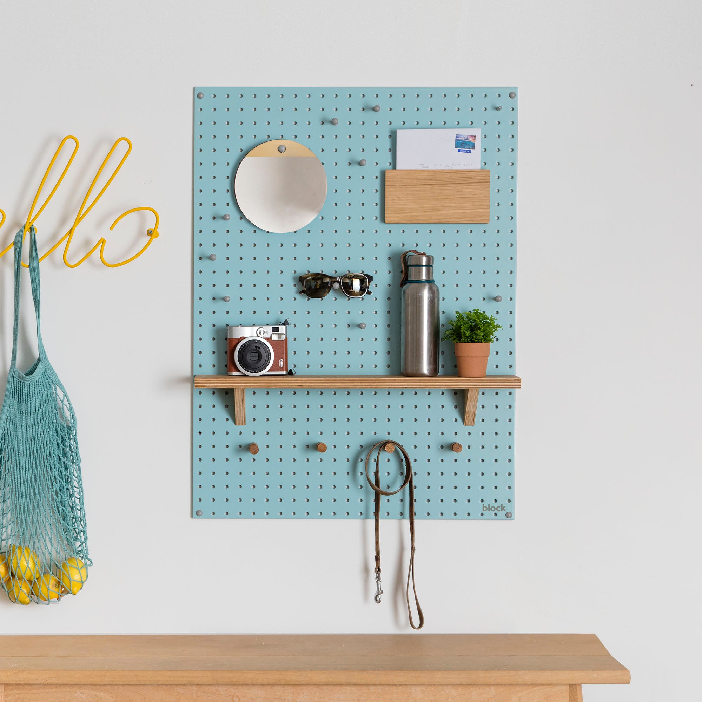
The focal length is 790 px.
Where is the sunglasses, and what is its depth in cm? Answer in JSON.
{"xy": [336, 283], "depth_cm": 147.7}
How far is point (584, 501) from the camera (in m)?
1.51
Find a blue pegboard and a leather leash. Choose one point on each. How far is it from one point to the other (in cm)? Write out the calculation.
Blue pegboard: pixel (337, 316), depth ≈ 150.3 cm
Leather leash: pixel (377, 517), depth ≈ 148.9 cm
Difference across the image ≈ 38.6 cm
Depth difference = 150.3 - 148.9 = 1.4 cm
Distance = sqrt(difference across the image^2 + depth difference^2) = sqrt(38.6^2 + 1.4^2) = 38.6 cm
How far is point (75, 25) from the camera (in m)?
1.50
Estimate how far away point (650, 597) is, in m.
1.50
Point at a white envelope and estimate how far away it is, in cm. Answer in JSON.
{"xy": [438, 148], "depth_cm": 149.0}
